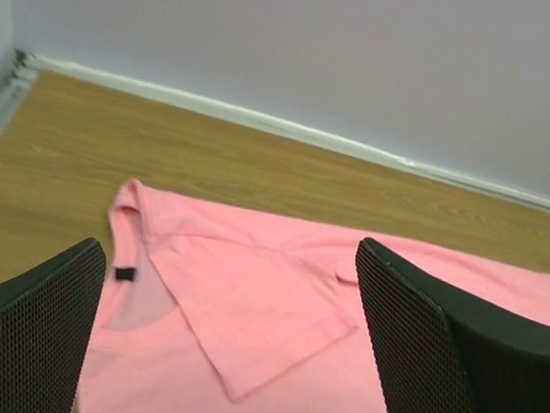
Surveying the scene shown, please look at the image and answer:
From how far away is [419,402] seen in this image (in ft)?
0.323

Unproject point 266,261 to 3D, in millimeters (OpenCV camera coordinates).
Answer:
(-10, 62, 551)

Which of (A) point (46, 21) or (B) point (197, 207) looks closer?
(B) point (197, 207)

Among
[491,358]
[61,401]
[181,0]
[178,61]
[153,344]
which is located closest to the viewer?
[491,358]

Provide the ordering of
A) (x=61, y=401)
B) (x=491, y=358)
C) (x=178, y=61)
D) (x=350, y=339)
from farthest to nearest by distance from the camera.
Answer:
(x=178, y=61) > (x=350, y=339) > (x=61, y=401) > (x=491, y=358)

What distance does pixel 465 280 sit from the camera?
65.5cm

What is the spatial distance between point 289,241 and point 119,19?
37.4cm

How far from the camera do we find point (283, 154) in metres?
0.695

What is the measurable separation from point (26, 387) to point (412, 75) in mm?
694

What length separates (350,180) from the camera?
0.711 m

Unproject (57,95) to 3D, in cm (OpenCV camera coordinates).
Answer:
(-28.3, -14.4, 60.5)

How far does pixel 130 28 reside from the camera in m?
0.641

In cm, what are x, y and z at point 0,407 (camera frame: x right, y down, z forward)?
(-5.0, 3.7, 8.6)

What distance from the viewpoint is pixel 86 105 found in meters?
0.613

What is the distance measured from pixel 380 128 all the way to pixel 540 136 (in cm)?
25.8

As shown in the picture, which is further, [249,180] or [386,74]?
[386,74]

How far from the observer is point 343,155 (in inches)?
29.38

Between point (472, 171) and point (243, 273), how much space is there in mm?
506

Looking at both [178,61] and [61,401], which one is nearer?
[61,401]

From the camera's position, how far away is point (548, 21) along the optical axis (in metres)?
0.643

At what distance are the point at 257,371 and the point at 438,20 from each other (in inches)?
19.66

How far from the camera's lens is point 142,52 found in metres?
0.668
